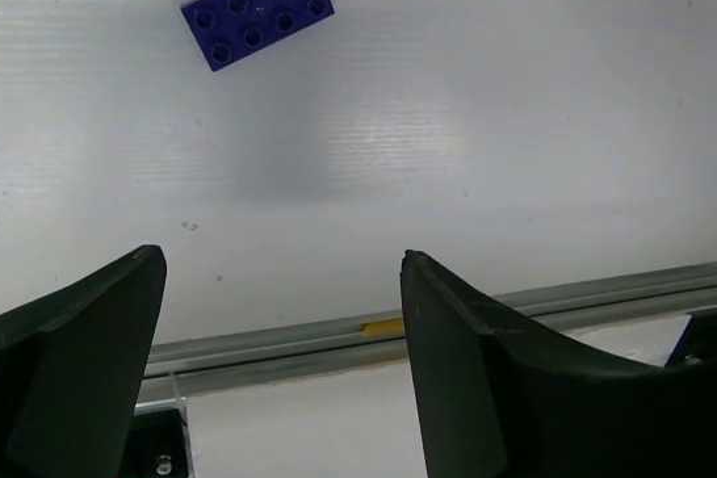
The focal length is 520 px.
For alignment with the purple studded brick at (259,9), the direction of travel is left.
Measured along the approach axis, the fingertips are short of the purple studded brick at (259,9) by 12.9 centimetres.
